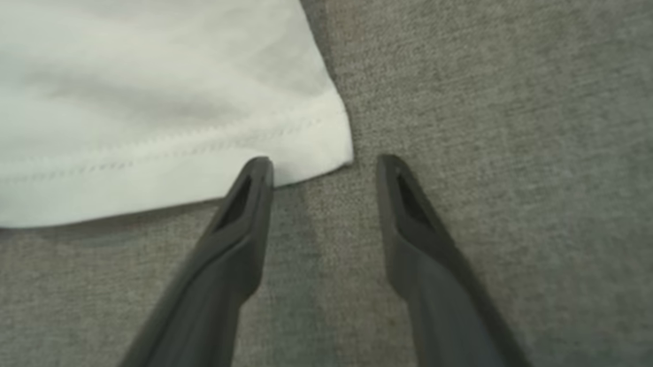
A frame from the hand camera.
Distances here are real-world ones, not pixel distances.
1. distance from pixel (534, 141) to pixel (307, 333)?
The distance is about 0.061 m.
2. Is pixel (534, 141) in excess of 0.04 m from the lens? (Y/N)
Y
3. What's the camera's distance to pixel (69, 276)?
It's 0.117 m away.
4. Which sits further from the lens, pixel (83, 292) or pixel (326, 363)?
Pixel (83, 292) is further away.
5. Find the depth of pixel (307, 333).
0.095 m from the camera.
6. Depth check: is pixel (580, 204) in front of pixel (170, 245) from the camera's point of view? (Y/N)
Y
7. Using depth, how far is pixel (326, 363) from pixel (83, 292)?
It's about 0.068 m.
